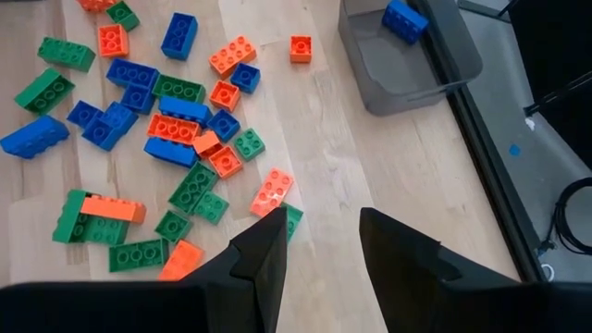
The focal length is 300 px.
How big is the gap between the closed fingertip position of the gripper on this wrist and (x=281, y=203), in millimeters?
293

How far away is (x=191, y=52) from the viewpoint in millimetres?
453

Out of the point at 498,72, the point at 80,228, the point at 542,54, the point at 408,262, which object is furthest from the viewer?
the point at 498,72

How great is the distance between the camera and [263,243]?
76 mm

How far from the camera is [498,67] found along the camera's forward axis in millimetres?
1428

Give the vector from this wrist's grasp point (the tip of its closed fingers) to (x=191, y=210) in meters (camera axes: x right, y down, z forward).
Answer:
(-0.143, 0.035, 0.266)

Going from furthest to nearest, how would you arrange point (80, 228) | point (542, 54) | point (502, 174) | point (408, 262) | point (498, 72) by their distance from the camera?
point (498, 72) → point (542, 54) → point (502, 174) → point (80, 228) → point (408, 262)

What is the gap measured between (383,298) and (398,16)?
1.532 feet

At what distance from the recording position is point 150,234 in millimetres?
387

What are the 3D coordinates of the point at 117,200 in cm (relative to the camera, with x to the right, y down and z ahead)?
(-22.4, 4.0, 37.1)

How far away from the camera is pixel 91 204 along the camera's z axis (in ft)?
1.190

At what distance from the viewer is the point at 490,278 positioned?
6.2 centimetres

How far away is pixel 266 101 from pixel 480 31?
1.522m

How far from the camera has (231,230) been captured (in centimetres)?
39.2

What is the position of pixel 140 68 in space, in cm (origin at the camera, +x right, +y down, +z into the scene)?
(-22.4, -14.0, 42.2)

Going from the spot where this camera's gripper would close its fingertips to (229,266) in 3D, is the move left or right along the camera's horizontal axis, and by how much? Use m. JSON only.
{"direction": "left", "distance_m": 0.025}

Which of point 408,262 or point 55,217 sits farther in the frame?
point 55,217

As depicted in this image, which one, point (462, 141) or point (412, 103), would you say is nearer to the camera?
point (412, 103)

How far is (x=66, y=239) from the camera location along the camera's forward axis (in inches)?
13.87

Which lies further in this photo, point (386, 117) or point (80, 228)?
point (386, 117)

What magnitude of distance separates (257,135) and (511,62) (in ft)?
5.112

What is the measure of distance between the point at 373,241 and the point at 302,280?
0.313 metres

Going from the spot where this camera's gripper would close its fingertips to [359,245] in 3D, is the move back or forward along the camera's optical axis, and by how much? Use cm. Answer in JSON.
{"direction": "forward", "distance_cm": 28.5}

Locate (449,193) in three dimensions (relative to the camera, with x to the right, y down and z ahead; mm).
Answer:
(211, 36, 416)

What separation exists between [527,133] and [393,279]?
1639mm

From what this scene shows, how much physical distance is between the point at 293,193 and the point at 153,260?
19.3cm

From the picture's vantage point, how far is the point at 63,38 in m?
0.450
